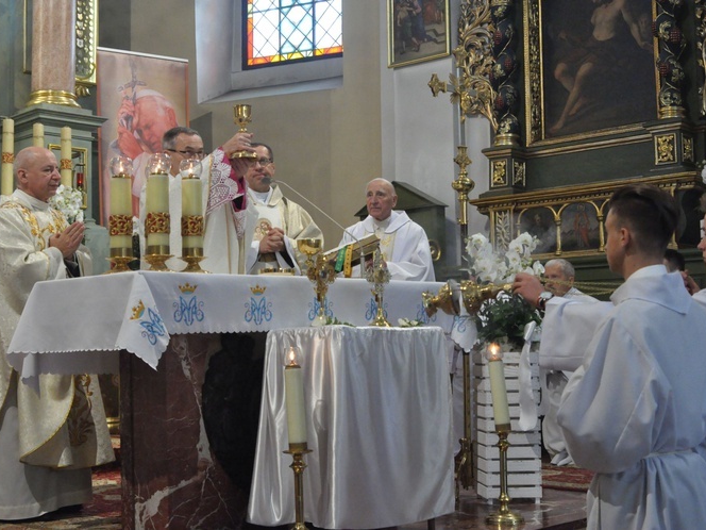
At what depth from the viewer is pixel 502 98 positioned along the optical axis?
10066 mm

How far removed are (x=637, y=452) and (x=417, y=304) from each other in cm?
269

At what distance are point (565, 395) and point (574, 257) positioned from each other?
22.3 ft

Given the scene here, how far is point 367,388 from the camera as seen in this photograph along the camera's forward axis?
4.13 meters

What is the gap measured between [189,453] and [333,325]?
2.72ft

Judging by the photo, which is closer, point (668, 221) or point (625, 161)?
point (668, 221)

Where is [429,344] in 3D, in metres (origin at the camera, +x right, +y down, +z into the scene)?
(0.33, 0.34, 4.43)

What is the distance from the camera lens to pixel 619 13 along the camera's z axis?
946 centimetres

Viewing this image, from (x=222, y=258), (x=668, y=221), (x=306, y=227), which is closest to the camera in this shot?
(x=668, y=221)

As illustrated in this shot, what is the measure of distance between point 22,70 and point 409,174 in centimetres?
428

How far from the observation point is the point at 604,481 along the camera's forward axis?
277cm

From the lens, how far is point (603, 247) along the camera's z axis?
364 inches

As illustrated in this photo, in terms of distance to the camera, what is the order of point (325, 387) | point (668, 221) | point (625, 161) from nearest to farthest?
point (668, 221), point (325, 387), point (625, 161)

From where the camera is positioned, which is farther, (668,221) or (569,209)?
(569,209)

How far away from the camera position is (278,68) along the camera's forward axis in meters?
12.9

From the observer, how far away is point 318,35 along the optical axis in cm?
1273

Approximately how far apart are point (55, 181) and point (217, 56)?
791cm

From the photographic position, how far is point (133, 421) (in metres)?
4.29

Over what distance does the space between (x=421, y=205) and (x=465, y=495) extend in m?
5.14

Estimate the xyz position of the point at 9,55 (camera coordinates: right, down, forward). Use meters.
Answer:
(-3.67, -2.23, 10.99)

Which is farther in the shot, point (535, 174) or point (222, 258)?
point (535, 174)

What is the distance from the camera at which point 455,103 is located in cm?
1059

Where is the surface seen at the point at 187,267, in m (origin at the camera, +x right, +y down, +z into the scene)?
(-0.74, 0.01, 4.58)
